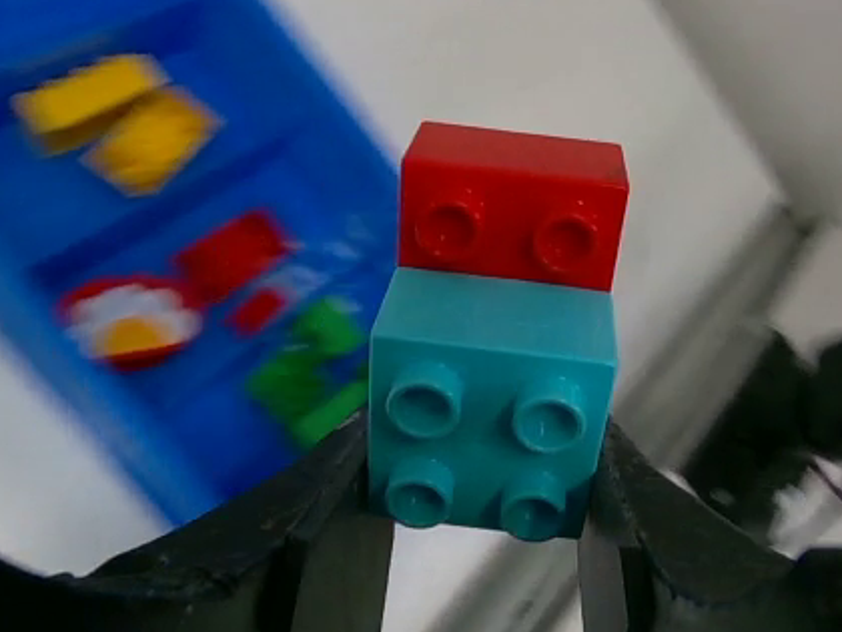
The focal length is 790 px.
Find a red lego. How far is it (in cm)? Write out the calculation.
Location: (498, 205)
Endpoints: (401, 192), (622, 218)
Span in the image = sqrt((622 - 401)**2 + (218 - 192)**2) = 223 px
Actual span ~ 3.1 cm
Depth = focal length * actual span / span in the image = 790 * 3.1 / 223 = 11.0 cm
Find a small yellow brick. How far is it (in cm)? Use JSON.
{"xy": [153, 141], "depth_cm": 41.8}
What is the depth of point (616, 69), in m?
0.713
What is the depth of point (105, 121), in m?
0.412
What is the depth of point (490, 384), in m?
0.102
